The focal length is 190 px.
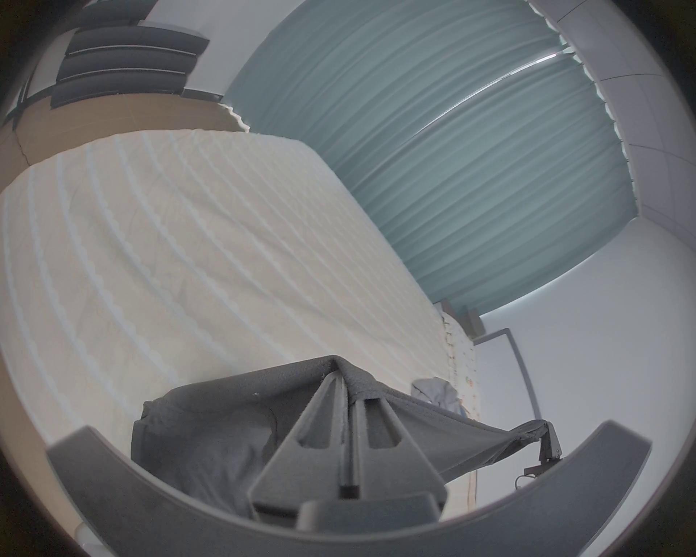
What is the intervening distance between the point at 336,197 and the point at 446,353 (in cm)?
114.4

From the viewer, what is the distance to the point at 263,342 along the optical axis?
1.018 ft

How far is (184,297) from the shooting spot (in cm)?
23.7

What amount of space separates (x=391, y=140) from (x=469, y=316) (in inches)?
64.88

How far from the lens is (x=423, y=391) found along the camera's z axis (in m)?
0.572

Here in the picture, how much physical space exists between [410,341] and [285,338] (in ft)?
1.930

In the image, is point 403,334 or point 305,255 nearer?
point 305,255

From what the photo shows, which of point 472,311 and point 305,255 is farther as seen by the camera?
point 472,311

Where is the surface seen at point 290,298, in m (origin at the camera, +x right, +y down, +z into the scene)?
(-0.125, 0.046, 0.405)

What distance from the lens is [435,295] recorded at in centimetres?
165.0

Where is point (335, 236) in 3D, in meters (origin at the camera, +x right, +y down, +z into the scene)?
(-0.044, -0.158, 0.703)

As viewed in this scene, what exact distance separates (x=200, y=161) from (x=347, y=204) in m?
0.734

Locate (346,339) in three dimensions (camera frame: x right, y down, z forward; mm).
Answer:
(-1, 160, 477)

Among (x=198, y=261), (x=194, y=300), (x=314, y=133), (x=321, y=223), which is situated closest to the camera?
(x=194, y=300)

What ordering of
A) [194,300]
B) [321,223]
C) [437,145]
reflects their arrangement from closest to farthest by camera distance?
[194,300] → [321,223] → [437,145]

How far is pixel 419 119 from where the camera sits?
1.007 metres

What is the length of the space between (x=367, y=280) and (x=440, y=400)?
1.729ft

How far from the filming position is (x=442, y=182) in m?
1.176

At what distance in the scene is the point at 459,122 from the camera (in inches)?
36.51

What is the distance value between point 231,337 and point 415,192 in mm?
1420

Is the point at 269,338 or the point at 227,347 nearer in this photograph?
the point at 227,347

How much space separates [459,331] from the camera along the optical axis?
4.009 feet

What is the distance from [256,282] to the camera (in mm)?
357
